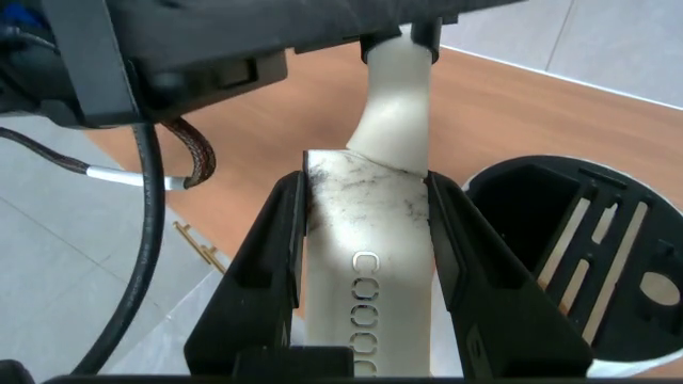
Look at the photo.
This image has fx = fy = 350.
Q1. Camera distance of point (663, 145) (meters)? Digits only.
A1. 0.512

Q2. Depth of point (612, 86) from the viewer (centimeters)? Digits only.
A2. 56.9

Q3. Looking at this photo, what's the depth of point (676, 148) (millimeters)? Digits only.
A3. 504

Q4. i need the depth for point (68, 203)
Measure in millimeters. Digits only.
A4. 851

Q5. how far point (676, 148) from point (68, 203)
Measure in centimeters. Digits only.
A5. 121.0

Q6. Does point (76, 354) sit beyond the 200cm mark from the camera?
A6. no

